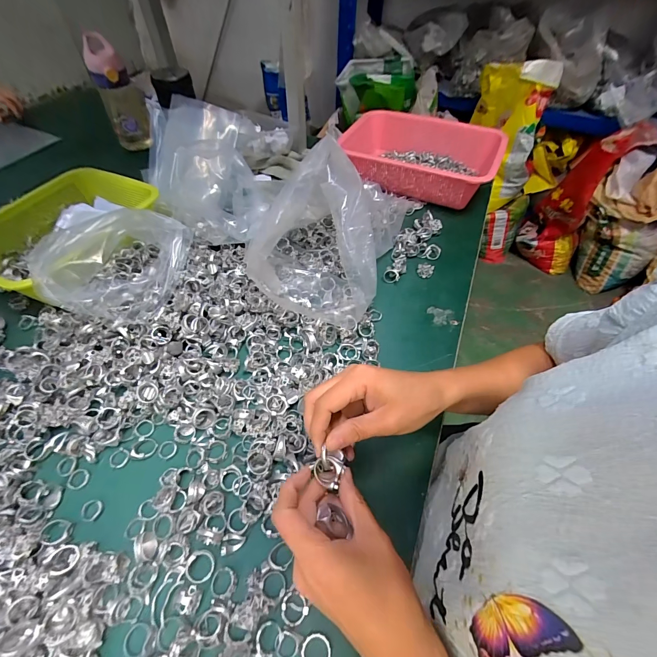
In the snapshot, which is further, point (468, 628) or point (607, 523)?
point (468, 628)

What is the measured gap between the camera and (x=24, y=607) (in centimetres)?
26.8

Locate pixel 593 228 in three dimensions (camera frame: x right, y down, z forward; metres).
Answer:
(1.172, -0.442, 1.472)

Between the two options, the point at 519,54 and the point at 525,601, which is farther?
the point at 519,54

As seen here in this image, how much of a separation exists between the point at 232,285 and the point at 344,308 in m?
0.162

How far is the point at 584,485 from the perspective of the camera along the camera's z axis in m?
0.168

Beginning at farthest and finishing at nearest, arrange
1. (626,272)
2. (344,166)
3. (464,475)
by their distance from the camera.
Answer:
(626,272)
(344,166)
(464,475)

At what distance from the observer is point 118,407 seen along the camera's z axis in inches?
14.93

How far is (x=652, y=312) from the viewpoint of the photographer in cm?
22.3

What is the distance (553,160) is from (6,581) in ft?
6.823

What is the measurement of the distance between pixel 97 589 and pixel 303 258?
0.449 metres

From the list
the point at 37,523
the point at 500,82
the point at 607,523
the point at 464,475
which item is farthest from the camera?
the point at 500,82

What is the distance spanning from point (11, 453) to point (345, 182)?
1.610 ft

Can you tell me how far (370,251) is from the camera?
0.444 meters

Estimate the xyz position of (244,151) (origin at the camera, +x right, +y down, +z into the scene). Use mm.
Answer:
(-170, -357, 671)

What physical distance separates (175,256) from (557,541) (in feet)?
1.493

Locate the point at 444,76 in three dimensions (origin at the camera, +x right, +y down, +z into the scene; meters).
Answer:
(0.564, -1.229, 1.623)

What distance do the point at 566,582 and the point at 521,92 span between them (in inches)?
66.69

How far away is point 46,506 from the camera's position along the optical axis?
329mm

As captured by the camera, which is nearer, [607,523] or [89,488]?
[607,523]

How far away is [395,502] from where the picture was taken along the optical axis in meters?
0.344

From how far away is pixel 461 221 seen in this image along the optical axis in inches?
24.95

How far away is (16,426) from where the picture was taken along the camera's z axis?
0.367m
